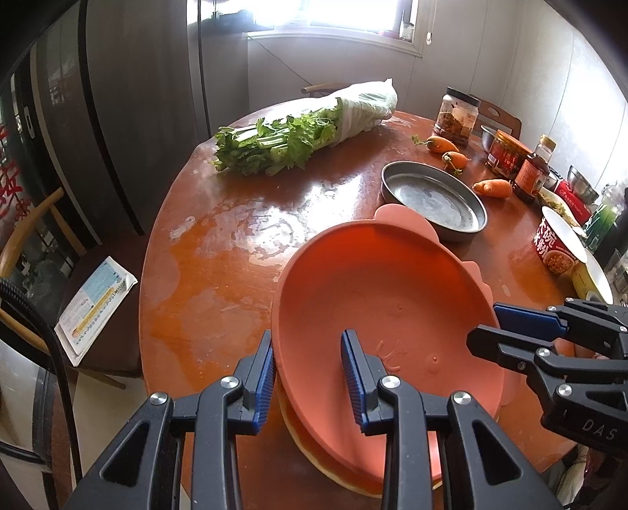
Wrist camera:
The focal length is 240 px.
Input: Answer this for the image: the orange-pink bowl near [373, 294] closer to the camera than the empty round steel pan near [431, 195]? Return JSON.
Output: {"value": true}
Input: Is the distance from the camera to the round brown table near [220, 243] smaller than the distance from the camera to the surface at [256, 207]? Return JSON.
Output: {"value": true}
Input: Depth check: which is nearer the camera, the surface at [378, 150] or the surface at [173, 143]? Return JSON.
Output: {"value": "surface at [378, 150]"}
Input: Between the surface at [388, 197] and the surface at [182, 367], which is at greater depth? Return JSON.
Output: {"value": "surface at [388, 197]"}
